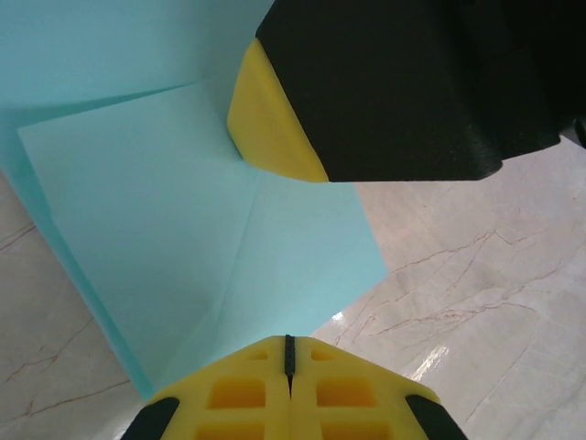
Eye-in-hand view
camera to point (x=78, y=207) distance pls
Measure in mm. Depth: 94 millimetres.
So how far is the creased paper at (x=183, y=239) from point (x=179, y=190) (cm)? Just about 1.5 centimetres.
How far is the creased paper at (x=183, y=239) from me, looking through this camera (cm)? It's 10.7 centimetres away.
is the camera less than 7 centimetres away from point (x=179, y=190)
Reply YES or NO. NO
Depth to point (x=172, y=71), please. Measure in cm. I'd estimate 10.4 centimetres.
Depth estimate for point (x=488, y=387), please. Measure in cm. It's about 17.6 centimetres away.
